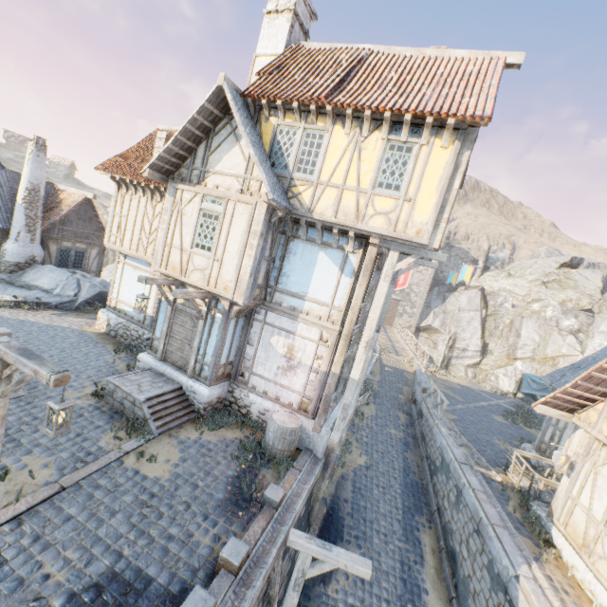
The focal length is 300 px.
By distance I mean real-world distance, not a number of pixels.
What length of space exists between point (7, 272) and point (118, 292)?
7595 mm

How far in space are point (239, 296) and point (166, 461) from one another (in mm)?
4686

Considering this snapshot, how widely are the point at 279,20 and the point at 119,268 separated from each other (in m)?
11.8

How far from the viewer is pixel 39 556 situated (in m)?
4.93

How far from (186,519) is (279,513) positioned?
201 centimetres

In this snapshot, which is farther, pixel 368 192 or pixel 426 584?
pixel 426 584

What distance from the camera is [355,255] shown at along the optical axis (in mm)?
9031

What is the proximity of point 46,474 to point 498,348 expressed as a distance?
41.8 meters

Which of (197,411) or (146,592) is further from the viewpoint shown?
(197,411)

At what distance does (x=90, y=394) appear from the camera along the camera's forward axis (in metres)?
9.30

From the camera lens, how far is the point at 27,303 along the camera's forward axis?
14.3 m

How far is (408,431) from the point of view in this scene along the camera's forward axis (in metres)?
16.5

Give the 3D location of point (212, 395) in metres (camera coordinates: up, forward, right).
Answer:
(-2.98, 9.80, -2.92)

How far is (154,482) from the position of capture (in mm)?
6914

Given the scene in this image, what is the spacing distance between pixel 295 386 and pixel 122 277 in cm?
976

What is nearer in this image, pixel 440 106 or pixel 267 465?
pixel 440 106

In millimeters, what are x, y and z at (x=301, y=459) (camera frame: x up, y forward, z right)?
(-4566, 8883, -69)

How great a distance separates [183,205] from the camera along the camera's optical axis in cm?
993

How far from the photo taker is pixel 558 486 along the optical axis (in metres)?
9.80

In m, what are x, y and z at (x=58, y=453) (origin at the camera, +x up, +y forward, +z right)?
(-3.44, 6.95, -5.61)

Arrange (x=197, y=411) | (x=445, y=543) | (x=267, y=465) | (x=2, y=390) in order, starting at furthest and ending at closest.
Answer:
(x=445, y=543) > (x=197, y=411) > (x=267, y=465) > (x=2, y=390)

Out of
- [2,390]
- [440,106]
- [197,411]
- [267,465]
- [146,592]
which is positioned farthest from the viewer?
[197,411]

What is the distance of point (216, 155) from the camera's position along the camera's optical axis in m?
9.64
